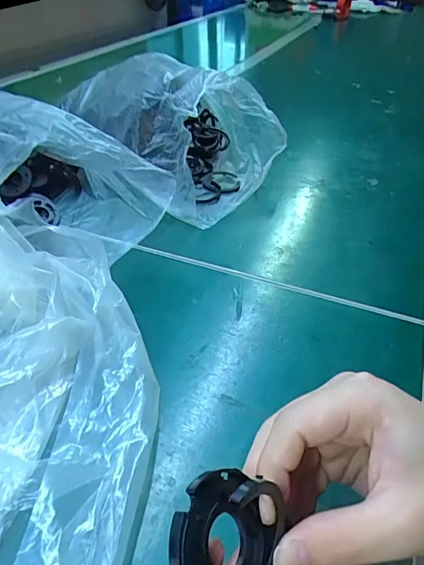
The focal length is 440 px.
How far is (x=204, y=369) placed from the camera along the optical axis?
34.7 centimetres

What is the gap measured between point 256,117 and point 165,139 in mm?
143

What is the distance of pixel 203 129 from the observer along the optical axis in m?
0.648

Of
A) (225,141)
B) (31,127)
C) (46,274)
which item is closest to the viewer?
(46,274)

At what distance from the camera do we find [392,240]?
19.78 inches

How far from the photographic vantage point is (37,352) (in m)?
0.300

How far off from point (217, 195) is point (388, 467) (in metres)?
0.422

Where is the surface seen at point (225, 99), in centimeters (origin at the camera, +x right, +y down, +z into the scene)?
(1.9, -25.2, 60.5)

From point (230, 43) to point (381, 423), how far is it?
9.148ft

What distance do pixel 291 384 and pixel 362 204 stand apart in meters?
0.321

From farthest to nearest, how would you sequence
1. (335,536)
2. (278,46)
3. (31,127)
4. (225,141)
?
1. (278,46)
2. (225,141)
3. (31,127)
4. (335,536)

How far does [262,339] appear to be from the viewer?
0.376 m

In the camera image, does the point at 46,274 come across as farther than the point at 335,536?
Yes

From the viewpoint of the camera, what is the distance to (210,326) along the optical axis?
385mm

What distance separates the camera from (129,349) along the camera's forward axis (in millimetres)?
313

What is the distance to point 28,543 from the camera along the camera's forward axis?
22.7 cm

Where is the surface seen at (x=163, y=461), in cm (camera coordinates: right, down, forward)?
(-3.1, 11.7, 28.6)

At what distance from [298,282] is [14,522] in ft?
0.996

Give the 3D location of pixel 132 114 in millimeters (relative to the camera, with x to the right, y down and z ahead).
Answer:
(-89, -187, 490)

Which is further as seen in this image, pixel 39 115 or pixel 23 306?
pixel 39 115

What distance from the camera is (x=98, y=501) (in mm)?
249

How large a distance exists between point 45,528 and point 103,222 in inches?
13.56

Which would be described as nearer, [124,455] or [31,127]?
[124,455]
